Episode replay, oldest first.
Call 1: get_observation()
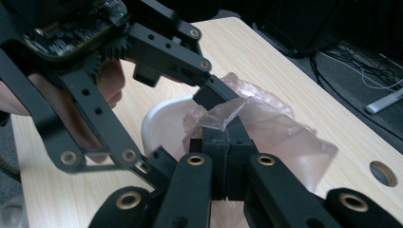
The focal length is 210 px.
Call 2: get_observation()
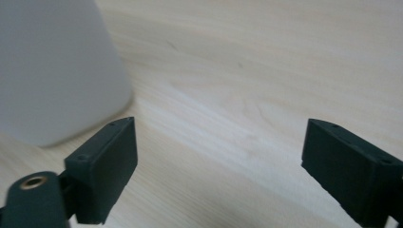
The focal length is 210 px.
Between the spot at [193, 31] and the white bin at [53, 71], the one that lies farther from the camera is the spot at [193, 31].
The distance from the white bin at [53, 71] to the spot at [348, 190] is 18.0 centimeters.
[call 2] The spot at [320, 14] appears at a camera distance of 27.6 centimeters.
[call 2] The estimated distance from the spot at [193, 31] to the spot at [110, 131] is 22.5 centimeters.
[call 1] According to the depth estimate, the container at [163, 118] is 18.7 centimeters from the camera.
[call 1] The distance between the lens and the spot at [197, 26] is 57.3 centimeters.
